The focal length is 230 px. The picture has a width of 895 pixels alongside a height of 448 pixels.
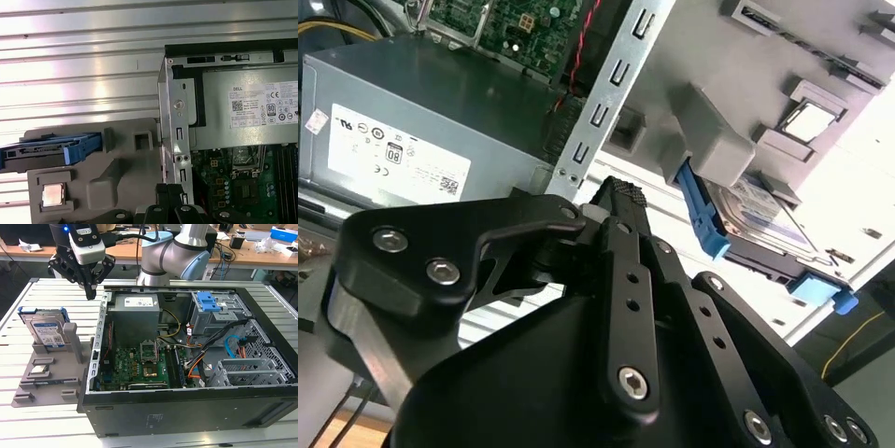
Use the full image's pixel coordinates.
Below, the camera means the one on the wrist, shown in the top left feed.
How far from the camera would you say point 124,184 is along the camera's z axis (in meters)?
0.370

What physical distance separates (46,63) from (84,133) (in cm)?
13.9

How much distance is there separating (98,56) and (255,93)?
26.4cm

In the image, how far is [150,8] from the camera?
386 mm

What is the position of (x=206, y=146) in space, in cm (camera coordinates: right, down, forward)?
(5.6, 3.4, 21.9)

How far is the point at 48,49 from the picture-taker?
0.384m

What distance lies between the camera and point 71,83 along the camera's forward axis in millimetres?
382

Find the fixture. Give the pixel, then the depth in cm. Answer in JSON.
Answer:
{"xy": [127, 173], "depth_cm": 37.1}

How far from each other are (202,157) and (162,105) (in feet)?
0.344

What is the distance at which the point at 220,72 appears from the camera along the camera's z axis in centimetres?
22.1

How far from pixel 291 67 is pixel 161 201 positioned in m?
0.191

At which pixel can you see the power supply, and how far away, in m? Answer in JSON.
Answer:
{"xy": [256, 110], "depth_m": 0.221}

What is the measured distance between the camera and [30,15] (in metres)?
0.385

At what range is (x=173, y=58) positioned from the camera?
0.212 metres

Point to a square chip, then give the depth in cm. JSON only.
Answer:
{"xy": [53, 194], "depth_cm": 35.9}

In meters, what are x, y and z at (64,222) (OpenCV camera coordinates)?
(-0.137, 0.178, 0.366)

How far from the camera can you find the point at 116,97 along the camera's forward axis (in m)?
0.381

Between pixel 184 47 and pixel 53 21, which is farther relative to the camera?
pixel 53 21

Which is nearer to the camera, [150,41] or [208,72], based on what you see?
[208,72]
